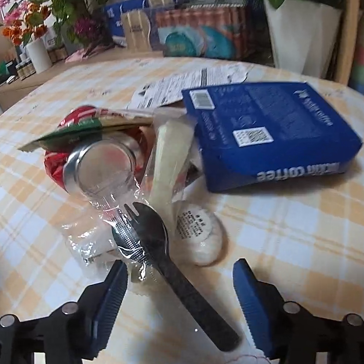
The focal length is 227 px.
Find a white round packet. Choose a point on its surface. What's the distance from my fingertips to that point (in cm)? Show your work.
Where the fingertips would meet: pixel (182, 271), depth ~ 12.9 cm
White round packet: pixel (199, 234), depth ~ 14.4 cm
Forward = object depth - fingertip depth = 14.4 - 12.9 = 1.5 cm
Right of the fingertips ~ 1.0 cm
Down from the fingertips ~ -2.1 cm
Straight-line distance = sqrt(forward**2 + right**2 + down**2) = sqrt(1.5**2 + 1.0**2 + (-2.1)**2) = 2.8 cm
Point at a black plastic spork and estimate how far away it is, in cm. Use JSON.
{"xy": [177, 278], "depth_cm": 11.6}
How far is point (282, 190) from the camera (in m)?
0.175
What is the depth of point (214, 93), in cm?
20.5
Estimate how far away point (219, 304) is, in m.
0.128
